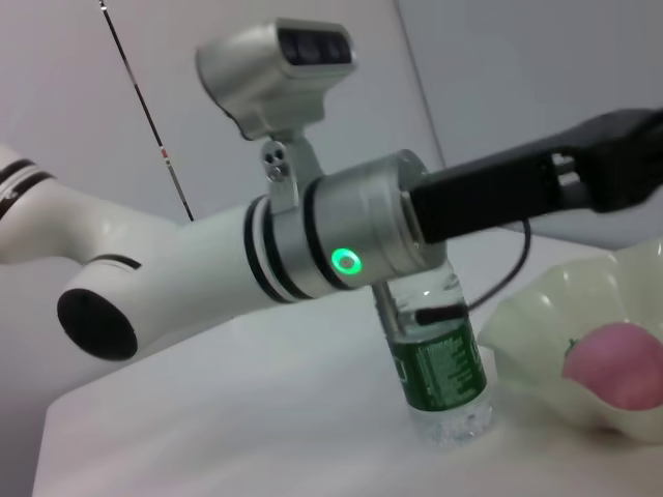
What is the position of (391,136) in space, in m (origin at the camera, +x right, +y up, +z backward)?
(0.074, 0.159, -0.876)

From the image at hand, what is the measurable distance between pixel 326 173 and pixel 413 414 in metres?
0.479

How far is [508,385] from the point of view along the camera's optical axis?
1.270ft

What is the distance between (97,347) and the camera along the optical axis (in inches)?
14.45

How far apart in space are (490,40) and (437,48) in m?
0.108

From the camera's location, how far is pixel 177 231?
0.368 meters

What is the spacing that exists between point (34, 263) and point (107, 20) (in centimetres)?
30.0

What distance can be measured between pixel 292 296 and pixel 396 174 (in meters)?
0.089

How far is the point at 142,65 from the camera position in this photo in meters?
0.768

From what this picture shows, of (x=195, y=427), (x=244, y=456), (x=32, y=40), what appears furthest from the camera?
(x=32, y=40)

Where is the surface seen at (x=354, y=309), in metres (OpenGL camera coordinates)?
(0.019, -0.069, -0.726)

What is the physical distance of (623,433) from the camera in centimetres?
39.0

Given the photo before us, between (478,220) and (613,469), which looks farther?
(613,469)

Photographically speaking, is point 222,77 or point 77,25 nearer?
point 222,77

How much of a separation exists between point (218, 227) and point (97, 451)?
1.167 feet

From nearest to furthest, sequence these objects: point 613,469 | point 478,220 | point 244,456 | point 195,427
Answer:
point 478,220 < point 613,469 < point 244,456 < point 195,427

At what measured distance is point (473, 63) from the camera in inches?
29.48

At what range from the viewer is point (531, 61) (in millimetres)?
662

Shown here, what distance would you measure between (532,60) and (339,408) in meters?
0.409

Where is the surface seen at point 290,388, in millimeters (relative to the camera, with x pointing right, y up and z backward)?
(-45, -130, -588)

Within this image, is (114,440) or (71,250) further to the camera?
(114,440)

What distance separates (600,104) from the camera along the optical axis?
0.601 meters

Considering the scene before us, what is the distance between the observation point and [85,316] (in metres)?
0.362
